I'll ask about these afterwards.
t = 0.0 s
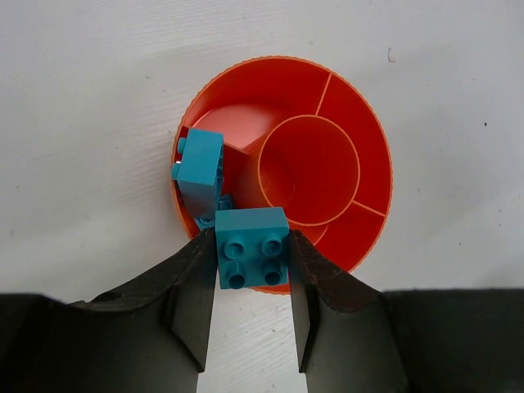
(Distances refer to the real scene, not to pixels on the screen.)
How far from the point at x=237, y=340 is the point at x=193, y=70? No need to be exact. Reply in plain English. Around 0.24 m, point to point.
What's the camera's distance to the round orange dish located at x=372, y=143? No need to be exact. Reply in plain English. About 0.23 m.
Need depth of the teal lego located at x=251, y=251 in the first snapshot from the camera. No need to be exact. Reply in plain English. The depth is 0.14 m.
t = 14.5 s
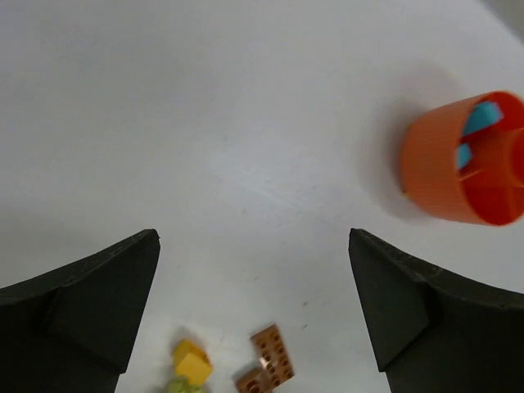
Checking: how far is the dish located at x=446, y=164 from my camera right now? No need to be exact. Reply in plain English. It's roughly 0.33 m from the lens.
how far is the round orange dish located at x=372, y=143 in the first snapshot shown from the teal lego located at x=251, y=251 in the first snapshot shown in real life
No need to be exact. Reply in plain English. Estimated: 0.14 m.
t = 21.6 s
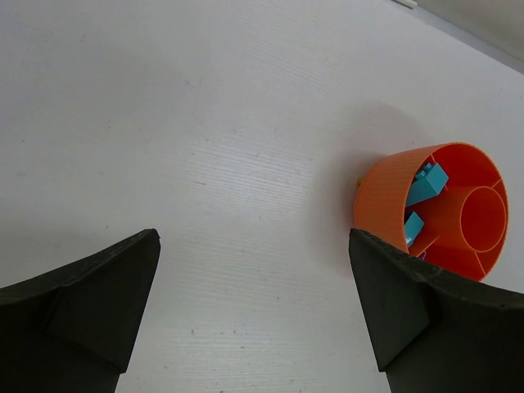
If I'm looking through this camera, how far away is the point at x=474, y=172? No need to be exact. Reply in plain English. Around 0.35 m.
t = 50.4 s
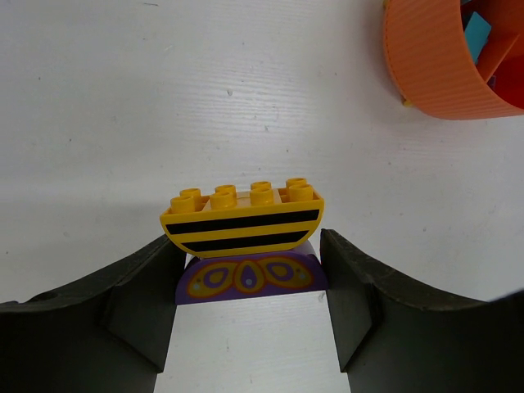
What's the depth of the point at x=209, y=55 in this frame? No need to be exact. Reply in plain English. Close to 0.25 m.
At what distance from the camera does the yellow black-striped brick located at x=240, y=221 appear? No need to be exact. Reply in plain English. About 0.13 m from the camera.
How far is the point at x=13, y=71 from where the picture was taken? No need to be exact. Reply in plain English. The camera is 0.21 m from the point at x=13, y=71.
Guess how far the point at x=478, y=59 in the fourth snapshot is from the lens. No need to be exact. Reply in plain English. About 0.22 m from the camera.
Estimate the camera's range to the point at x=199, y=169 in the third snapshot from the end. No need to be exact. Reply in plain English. It's about 0.32 m away.
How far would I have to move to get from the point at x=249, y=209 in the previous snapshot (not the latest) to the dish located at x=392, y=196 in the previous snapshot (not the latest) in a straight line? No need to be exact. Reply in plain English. About 0.14 m.
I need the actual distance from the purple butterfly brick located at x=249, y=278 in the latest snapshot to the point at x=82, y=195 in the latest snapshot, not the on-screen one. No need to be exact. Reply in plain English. It comes to 0.17 m.
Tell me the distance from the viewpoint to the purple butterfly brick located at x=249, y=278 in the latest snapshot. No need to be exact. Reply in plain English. The depth is 0.13 m.
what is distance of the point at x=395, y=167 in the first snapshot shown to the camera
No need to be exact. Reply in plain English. It's 0.34 m away.
